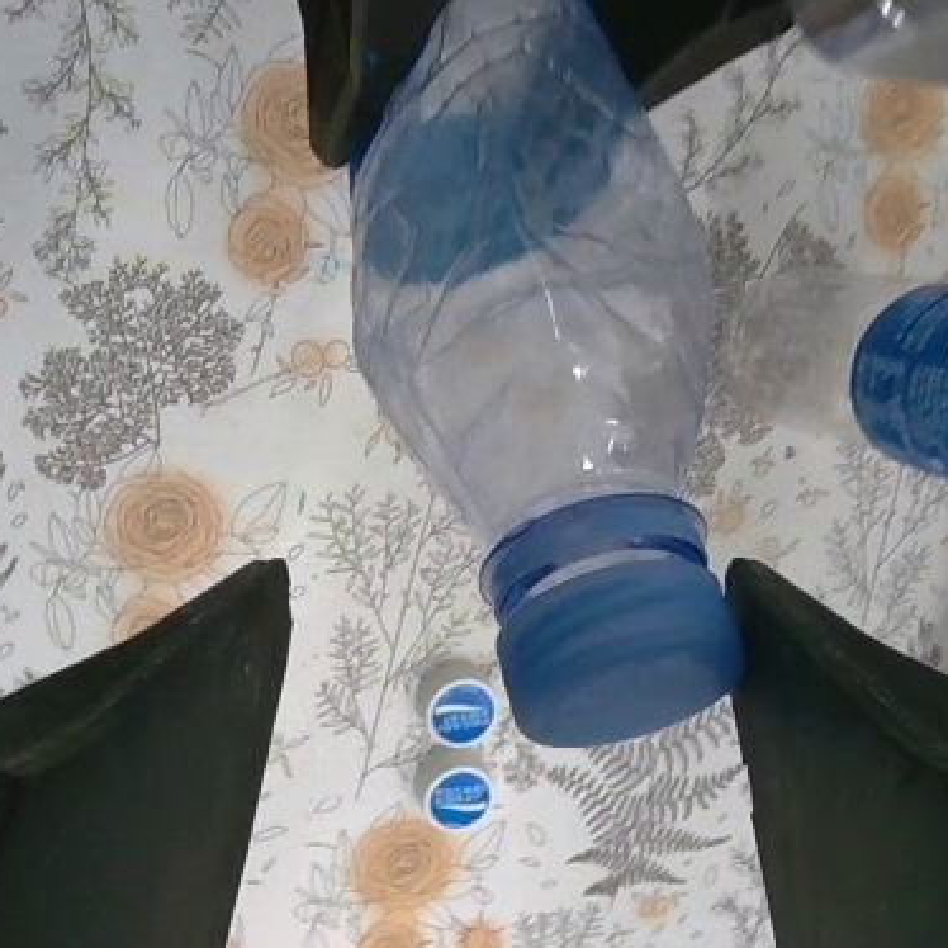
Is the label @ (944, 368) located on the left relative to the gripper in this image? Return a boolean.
False
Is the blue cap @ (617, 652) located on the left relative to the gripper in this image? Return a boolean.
False
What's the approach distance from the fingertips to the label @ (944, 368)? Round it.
Approximately 11 cm.
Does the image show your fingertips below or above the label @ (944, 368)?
Below.
